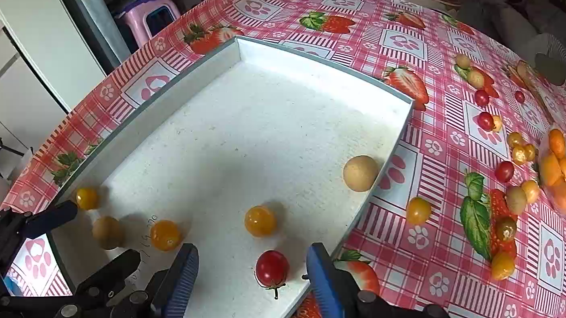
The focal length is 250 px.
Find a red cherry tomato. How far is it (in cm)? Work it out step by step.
Location: (272, 268)
Opposite edges: (262, 287), (282, 253)
Apparent size = √((282 - 262)² + (287 - 253)²) = 39 px
Real size ≈ 2.3 cm
Depth = focal length · real size / apparent size = 250 · 2.3 / 39 = 14.7 cm
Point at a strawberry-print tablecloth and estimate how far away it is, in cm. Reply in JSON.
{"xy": [439, 106], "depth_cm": 20.7}
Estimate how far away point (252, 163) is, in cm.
20.0
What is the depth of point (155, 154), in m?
0.22
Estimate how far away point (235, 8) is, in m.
0.34
